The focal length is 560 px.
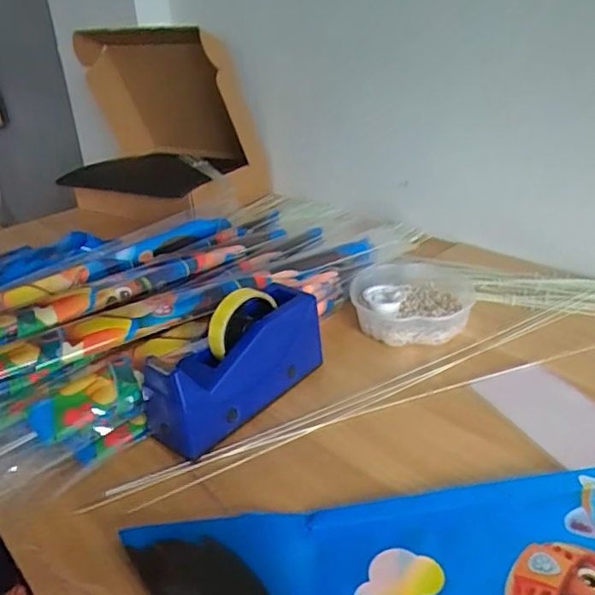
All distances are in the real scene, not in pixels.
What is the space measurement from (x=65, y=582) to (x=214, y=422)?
0.19 metres

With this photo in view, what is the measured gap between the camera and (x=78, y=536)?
18.49 inches

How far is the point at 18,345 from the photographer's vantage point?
59.0 cm

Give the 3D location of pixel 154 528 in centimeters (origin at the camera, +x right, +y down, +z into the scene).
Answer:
(-11.5, 18.6, 45.1)

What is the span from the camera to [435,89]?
1.44 meters

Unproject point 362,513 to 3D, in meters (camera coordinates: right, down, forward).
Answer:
(0.054, 0.180, 0.466)

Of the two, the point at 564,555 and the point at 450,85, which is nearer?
the point at 564,555

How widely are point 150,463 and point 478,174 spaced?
4.666 ft

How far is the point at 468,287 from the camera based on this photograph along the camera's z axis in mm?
768

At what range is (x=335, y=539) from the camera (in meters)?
0.45

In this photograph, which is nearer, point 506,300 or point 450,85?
point 506,300

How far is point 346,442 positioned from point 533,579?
20.1cm

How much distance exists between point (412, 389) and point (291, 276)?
208mm

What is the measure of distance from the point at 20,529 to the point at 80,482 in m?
0.06

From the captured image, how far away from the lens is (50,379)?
0.57 m

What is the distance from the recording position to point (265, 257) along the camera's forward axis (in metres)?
0.80

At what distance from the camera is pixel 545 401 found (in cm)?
58.2

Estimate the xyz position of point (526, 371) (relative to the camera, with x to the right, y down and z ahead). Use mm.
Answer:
(252, 82, 618)

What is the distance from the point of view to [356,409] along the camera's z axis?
0.59 meters

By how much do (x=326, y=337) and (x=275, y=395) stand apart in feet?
0.47

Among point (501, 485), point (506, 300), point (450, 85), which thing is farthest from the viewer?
point (450, 85)

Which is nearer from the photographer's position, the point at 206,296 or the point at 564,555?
the point at 564,555

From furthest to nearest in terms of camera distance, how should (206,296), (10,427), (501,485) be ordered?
(206,296), (10,427), (501,485)
